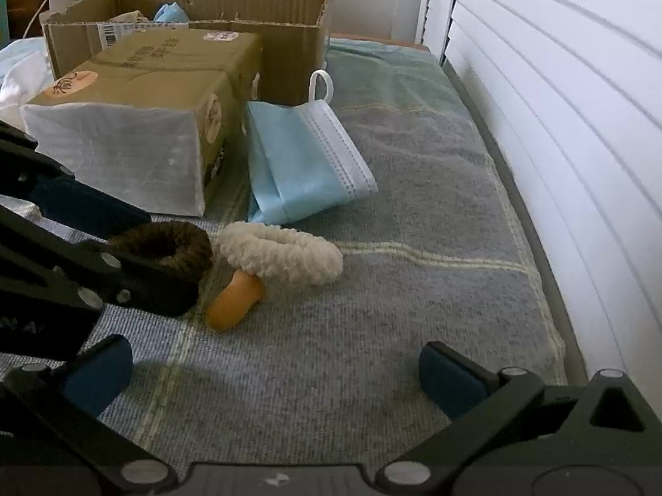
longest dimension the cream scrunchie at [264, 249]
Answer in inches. 1.9
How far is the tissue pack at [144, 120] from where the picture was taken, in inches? 7.2
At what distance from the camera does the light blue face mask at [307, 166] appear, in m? 0.198
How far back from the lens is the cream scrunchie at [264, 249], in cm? 15.9
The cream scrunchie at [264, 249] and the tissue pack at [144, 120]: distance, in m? 0.080
